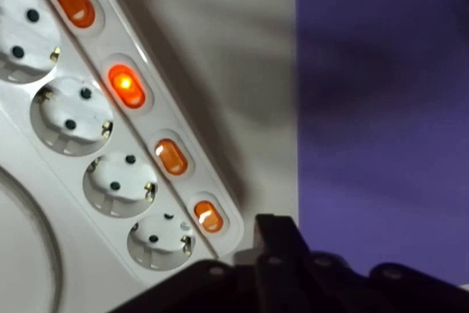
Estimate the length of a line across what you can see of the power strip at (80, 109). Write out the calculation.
Real size: about 7.3 cm
Edges: (34, 146), (148, 56)
Apparent size = sqrt((148 - 34)^2 + (146 - 56)^2) = 145 px
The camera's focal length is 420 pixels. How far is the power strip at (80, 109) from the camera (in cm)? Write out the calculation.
Depth = focal length * real size / apparent size = 420 * 7.3 / 145 = 21.1 cm
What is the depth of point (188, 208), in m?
0.239
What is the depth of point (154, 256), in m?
0.270
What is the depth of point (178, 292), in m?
0.110
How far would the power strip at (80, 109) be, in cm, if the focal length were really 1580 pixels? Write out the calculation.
Depth = focal length * real size / apparent size = 1580 * 7.3 / 145 = 79.5 cm
